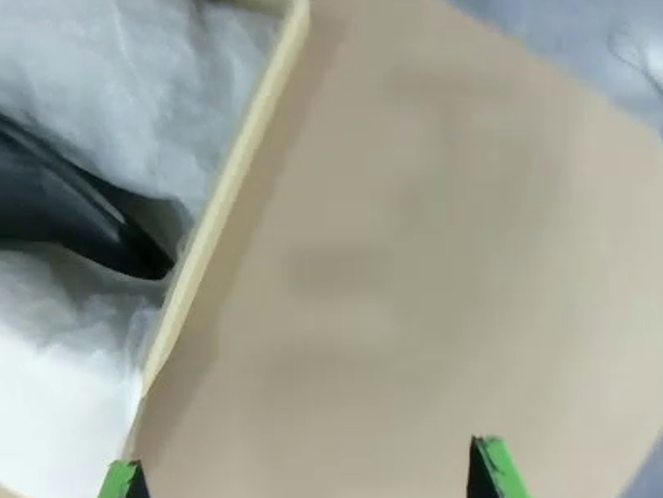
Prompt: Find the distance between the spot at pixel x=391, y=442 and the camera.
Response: Around 43.8 cm.

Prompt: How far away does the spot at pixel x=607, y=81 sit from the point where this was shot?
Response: Around 126.0 cm.

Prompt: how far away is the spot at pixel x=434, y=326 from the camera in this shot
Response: Around 42.1 cm.

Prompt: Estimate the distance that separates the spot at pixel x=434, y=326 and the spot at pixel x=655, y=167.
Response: Around 20.9 cm.

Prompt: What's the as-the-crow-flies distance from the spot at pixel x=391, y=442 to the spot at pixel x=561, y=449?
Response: Around 14.3 cm.

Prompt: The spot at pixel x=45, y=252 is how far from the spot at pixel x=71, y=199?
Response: Around 5.0 cm.

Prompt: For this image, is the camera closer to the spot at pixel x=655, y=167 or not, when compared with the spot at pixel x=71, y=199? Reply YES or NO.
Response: NO.

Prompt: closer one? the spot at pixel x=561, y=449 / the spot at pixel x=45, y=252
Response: The spot at pixel x=45, y=252.

